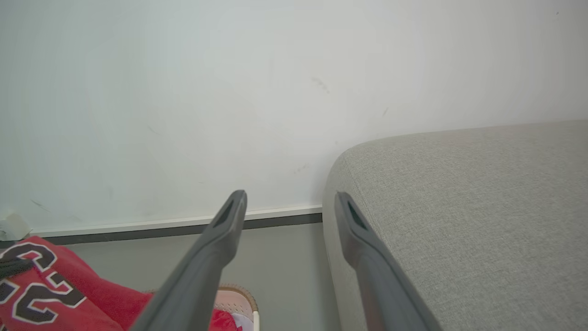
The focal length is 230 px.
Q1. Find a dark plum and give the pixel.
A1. Not in the image

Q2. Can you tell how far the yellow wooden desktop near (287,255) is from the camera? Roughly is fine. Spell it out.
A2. Not in frame

